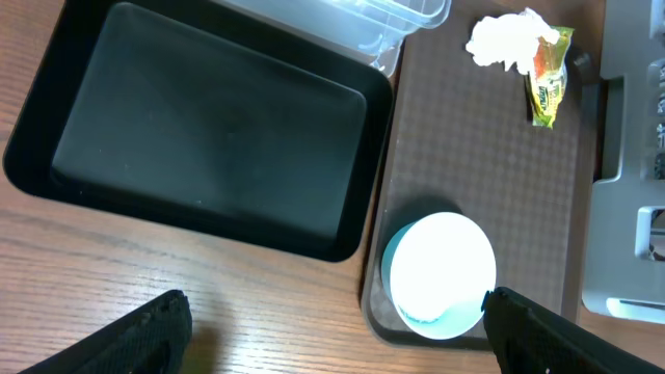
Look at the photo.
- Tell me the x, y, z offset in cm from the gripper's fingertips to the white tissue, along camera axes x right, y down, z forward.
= 19.9, -21.1, 29.6
